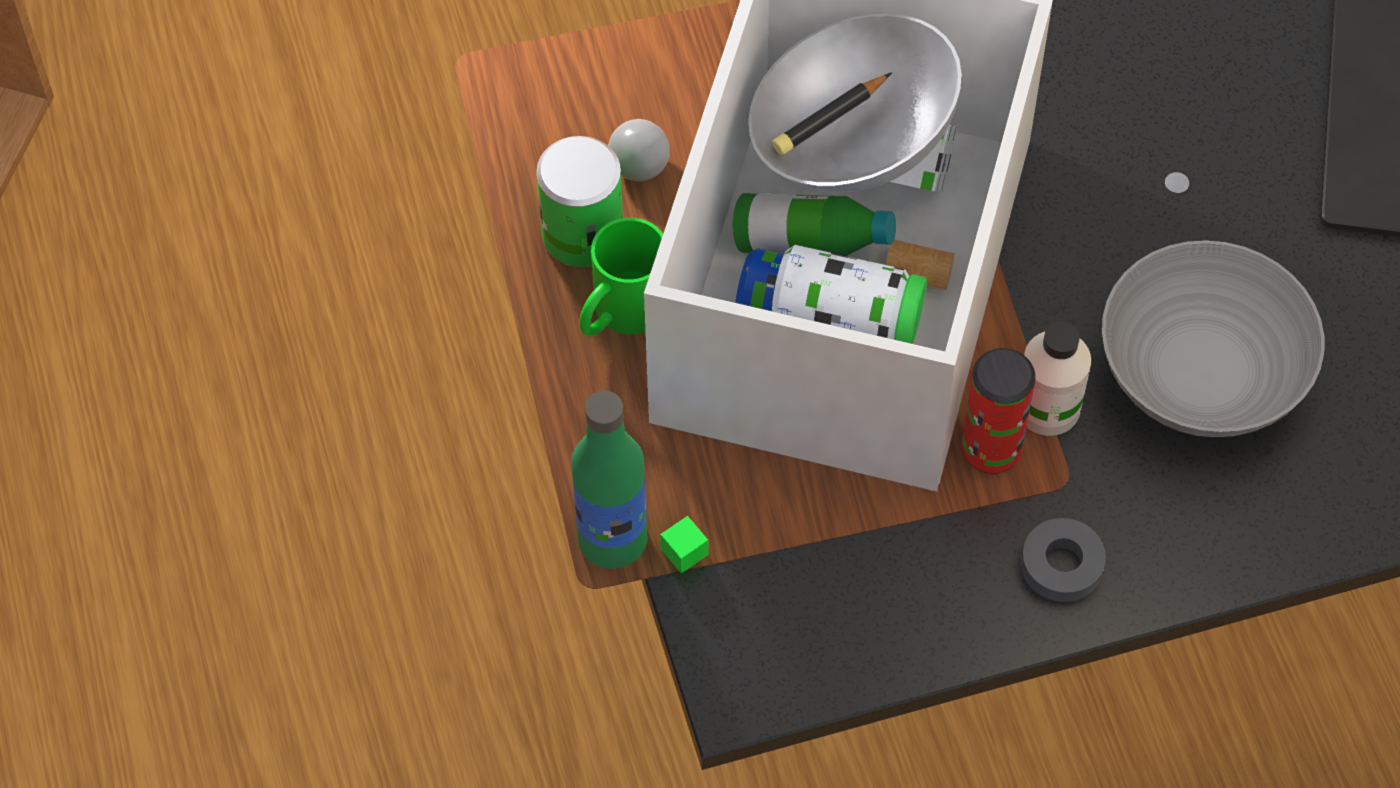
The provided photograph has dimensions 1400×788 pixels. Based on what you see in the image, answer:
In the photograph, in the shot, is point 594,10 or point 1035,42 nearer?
point 1035,42

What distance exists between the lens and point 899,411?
2509 mm

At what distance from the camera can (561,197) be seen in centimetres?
263.2

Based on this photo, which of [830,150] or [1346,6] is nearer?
[830,150]

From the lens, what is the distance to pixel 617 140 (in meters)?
2.73

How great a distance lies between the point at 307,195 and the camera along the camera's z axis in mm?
3740

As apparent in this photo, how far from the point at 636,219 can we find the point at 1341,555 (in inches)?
26.62

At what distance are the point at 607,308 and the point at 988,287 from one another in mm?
338

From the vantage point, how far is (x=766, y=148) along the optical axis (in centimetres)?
261.1

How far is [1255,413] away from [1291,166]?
0.28 meters

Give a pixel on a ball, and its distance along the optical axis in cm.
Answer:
[640, 149], 272.5 cm

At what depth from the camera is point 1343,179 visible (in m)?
2.76

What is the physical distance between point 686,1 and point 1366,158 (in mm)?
1316

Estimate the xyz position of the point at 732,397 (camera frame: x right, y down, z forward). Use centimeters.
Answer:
(2.8, 0.3, 256.6)

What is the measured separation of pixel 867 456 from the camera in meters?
2.59

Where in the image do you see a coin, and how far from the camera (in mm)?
(1177, 183), 2766 mm

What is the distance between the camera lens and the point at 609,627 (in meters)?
3.45

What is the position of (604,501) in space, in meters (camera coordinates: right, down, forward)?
(-0.078, 0.088, 2.468)

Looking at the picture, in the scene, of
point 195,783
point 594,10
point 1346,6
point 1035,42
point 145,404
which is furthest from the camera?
point 594,10
